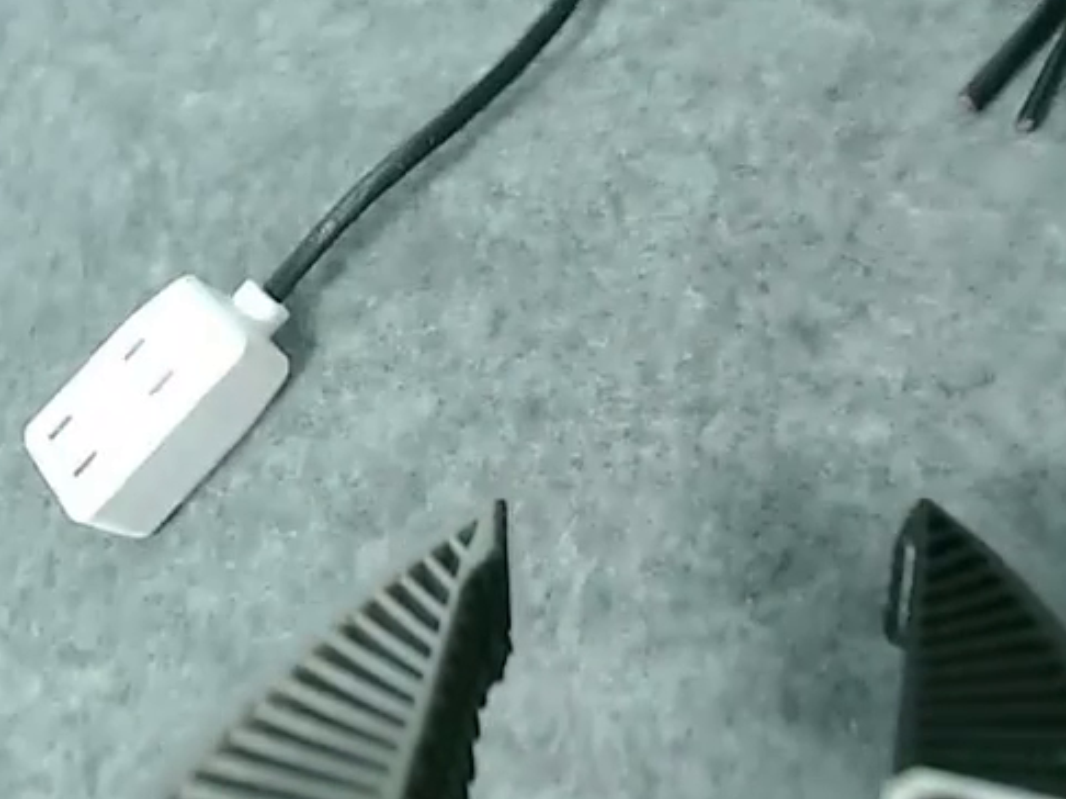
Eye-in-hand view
How wide is the white plug seen at (169, 391), for grasping purposes? About 1.3 inches, judging by the image.
What is the length of the white plug seen at (169, 391) at its widest or tallest, whichever is longer? Best guess, 2.2 inches.
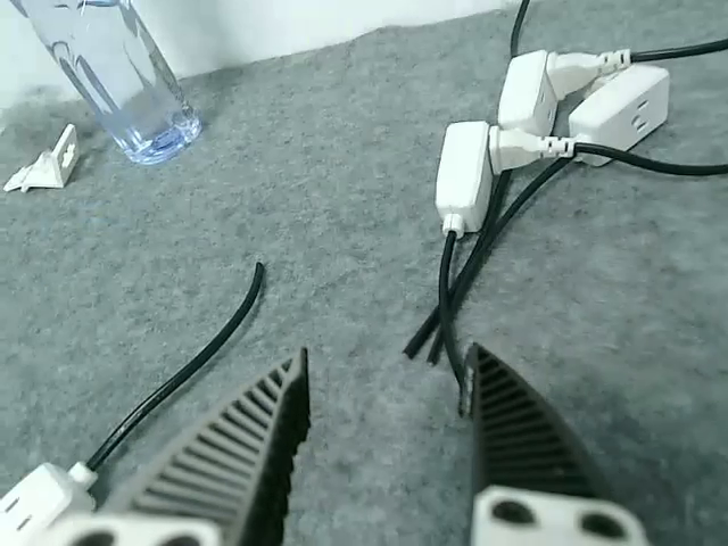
How wide is the white connector seen at (628, 107), for grasping purposes? About 1.3 inches, judging by the image.
What is the length of the white connector seen at (628, 107) at its widest or tallest, whichever is longer? Best guess, 2.1 inches.
